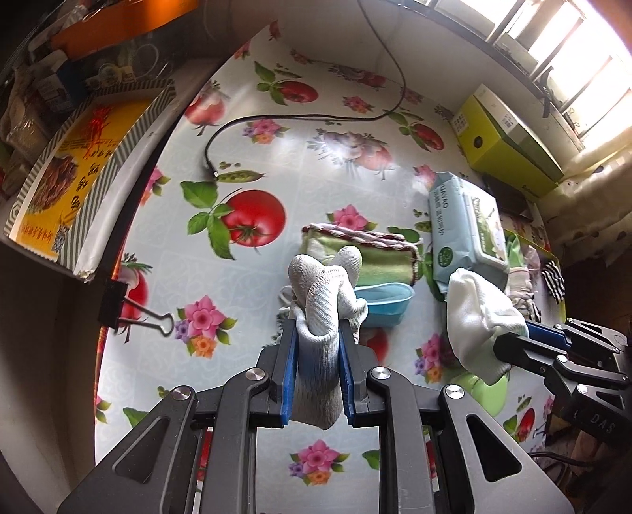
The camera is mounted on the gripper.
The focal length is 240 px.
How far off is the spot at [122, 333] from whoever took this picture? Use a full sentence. The camera sees the spot at [122, 333] at a depth of 0.181 m.
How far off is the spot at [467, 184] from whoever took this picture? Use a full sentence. The camera sees the spot at [467, 184] at a depth of 0.257 m.
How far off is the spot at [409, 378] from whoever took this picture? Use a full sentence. The camera sees the spot at [409, 378] at a depth of 0.227 m.
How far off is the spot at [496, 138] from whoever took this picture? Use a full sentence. The camera sees the spot at [496, 138] at a depth of 0.292 m.
